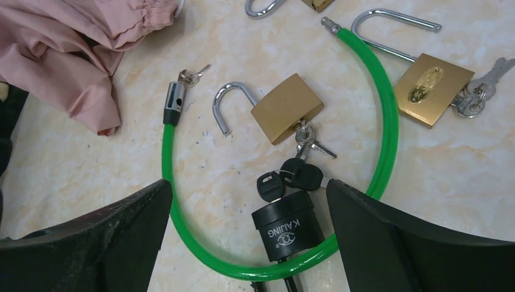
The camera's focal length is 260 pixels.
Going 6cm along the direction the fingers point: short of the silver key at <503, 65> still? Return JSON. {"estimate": true}
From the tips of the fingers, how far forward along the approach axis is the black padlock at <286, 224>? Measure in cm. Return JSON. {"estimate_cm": 1.6}
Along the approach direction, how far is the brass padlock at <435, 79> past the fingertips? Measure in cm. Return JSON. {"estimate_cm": 11.2}
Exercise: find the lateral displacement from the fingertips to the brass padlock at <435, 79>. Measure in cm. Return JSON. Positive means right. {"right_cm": 16.0}
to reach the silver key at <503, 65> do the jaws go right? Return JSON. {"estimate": true}
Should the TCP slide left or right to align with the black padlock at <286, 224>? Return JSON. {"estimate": "right"}
